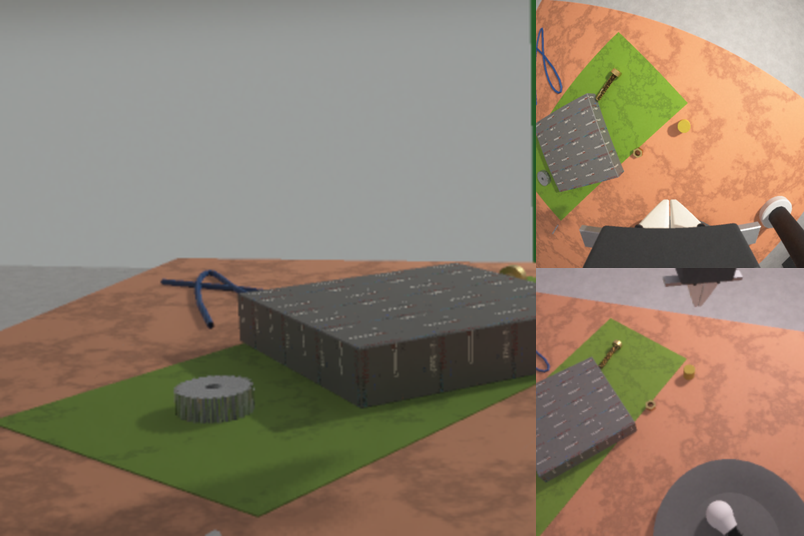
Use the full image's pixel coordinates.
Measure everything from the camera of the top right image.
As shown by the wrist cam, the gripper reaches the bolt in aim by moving up.
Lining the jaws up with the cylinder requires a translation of 3.0 centimetres right and 3.8 centimetres up.
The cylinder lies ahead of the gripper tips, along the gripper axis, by 20.8 centimetres.
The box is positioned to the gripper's left.
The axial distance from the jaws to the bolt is 23.2 centimetres.
